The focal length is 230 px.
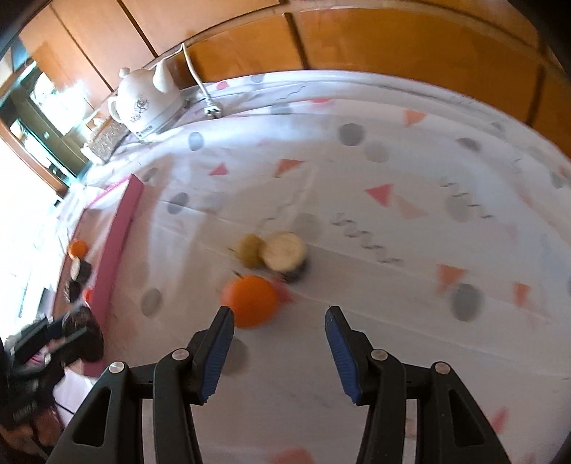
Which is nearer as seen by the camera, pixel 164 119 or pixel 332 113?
pixel 332 113

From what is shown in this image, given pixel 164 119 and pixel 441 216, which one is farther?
pixel 164 119

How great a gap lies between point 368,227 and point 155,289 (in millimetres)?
213

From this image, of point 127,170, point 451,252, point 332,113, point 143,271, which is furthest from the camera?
point 127,170

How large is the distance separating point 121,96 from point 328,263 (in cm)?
53.6

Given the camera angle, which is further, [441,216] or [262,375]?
[441,216]

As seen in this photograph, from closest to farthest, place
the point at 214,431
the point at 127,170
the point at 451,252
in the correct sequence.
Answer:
the point at 214,431, the point at 451,252, the point at 127,170

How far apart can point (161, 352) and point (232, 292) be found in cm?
10.6

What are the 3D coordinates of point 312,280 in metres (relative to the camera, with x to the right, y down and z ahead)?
(0.020, 0.037, 0.169)

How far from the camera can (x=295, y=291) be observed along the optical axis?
0.549ft

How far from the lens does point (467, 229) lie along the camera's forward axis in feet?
0.498

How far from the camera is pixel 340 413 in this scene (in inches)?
4.39

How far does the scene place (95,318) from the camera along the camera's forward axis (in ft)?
0.579

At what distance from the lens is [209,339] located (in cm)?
8.1

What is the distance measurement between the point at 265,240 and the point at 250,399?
0.133 meters

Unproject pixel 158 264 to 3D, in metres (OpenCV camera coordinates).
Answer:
(-0.137, 0.033, 0.214)

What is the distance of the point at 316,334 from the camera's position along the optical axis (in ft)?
0.480

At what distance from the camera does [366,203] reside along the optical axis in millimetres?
192

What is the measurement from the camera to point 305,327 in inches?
5.94

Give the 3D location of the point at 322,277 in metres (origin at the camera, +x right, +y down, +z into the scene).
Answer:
(0.028, 0.035, 0.168)

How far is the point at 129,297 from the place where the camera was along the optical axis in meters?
0.203

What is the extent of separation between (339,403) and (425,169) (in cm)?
22.2

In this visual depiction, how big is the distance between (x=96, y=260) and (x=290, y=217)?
31.0 centimetres
